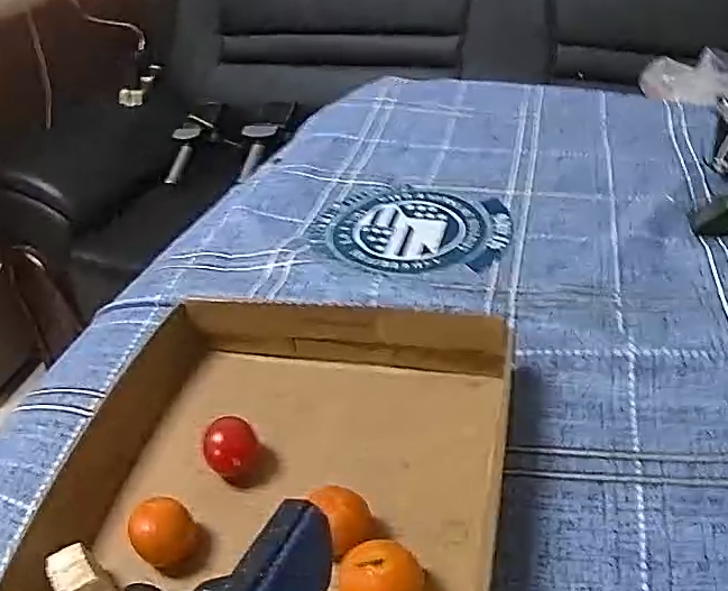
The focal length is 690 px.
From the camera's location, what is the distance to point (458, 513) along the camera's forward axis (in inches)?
12.26

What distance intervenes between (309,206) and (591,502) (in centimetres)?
35.6

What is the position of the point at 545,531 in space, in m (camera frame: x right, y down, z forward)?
(0.080, 0.109, 0.298)

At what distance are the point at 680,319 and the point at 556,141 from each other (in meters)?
0.29

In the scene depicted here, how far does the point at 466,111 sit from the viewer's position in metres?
0.71

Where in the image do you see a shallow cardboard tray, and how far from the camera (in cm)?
(394, 336), 39.1 cm

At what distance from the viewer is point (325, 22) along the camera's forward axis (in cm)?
150.4

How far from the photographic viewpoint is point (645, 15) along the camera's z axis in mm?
1236

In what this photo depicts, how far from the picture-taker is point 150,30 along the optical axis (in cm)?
171.9

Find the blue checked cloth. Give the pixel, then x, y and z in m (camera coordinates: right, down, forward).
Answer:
(664, 372), at (0.171, 0.045, 0.368)

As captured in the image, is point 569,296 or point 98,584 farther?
point 569,296

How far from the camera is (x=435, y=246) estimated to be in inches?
20.19

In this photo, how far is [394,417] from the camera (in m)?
0.37

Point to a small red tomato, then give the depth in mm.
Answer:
(230, 445), 333 mm

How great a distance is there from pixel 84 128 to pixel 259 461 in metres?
1.41

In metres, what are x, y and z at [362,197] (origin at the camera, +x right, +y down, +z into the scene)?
(-0.002, -0.082, 0.584)

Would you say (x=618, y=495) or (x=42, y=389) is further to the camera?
(x=42, y=389)

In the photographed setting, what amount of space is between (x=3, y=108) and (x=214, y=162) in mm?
544

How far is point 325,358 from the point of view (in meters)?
0.41

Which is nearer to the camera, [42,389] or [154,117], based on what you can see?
[42,389]
